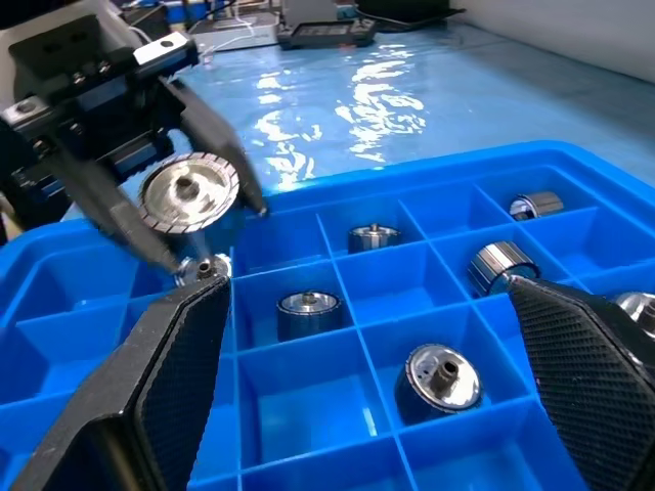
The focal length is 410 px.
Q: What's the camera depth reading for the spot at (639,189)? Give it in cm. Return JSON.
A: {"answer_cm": 21.9}
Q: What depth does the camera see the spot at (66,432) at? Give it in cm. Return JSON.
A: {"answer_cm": 5.5}
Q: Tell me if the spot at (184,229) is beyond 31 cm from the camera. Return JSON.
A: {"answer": false}
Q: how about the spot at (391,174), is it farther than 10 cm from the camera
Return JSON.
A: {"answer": true}
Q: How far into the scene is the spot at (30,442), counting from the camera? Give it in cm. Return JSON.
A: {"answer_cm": 16.6}
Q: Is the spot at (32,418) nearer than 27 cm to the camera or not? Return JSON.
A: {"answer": true}
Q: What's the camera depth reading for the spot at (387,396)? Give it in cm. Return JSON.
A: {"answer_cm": 17.9}
